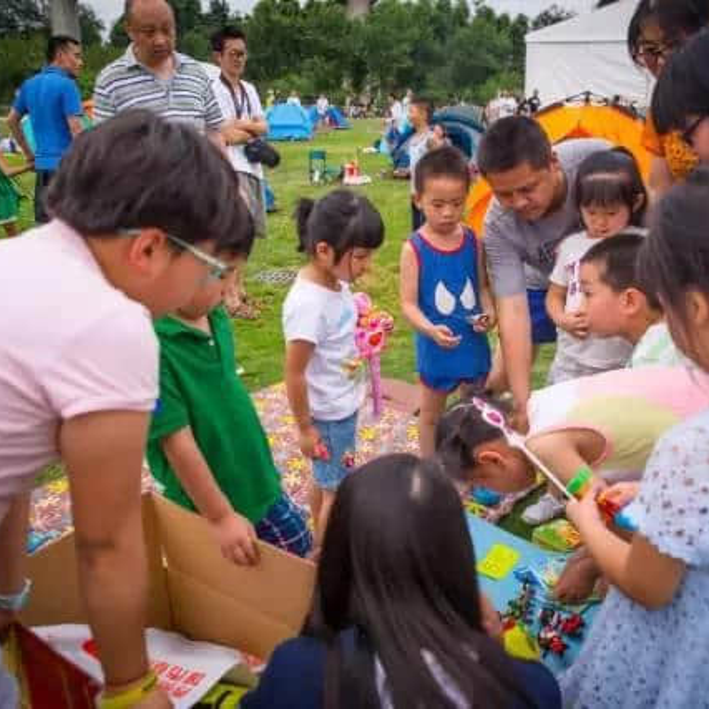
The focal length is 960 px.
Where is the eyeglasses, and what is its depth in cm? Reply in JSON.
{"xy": [195, 253], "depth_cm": 100.8}
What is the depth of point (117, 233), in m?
0.97
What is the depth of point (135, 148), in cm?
97.7
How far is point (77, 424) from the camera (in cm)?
90.5
